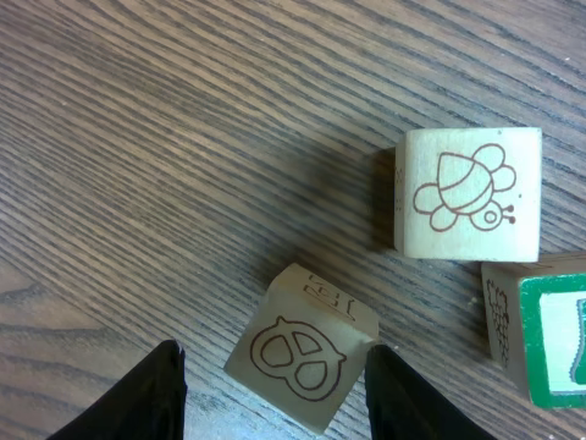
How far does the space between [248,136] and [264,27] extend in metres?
0.035

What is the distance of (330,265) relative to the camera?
12.6 cm

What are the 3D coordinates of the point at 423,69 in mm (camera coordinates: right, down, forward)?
(39, -45, 119)

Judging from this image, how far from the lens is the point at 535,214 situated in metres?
0.087

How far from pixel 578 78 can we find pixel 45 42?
17.5cm

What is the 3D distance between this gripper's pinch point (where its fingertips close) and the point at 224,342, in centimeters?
4.5

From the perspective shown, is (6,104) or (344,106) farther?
(6,104)

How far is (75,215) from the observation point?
0.142 metres

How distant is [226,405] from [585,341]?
0.346ft

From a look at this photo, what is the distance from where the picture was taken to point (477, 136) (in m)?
0.089

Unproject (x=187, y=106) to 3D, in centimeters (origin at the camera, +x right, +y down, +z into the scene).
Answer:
(-3.6, -3.8, 13.3)

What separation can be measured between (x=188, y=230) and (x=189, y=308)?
0.027 m

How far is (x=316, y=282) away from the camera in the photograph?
0.361ft

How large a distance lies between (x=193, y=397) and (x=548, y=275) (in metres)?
0.115

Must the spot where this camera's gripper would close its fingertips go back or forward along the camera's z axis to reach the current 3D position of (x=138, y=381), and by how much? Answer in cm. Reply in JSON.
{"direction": "back", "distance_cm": 2.2}

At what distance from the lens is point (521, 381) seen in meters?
0.092

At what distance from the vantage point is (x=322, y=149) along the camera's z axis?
12.5cm

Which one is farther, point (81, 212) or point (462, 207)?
point (81, 212)

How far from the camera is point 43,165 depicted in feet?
0.471

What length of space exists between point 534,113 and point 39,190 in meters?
0.168

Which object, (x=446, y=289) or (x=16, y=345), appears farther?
(x=16, y=345)

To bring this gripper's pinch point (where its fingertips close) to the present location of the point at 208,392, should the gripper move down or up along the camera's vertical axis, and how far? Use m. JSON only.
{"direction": "down", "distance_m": 0.025}

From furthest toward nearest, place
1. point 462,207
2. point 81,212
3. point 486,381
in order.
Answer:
1. point 81,212
2. point 486,381
3. point 462,207

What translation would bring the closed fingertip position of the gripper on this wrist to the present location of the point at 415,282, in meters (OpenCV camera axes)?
(0.040, -0.015, 0.027)

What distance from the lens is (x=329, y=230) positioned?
126 mm

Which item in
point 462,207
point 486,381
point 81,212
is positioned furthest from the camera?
point 81,212

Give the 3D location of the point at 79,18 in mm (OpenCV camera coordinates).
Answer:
(-76, -72, 139)
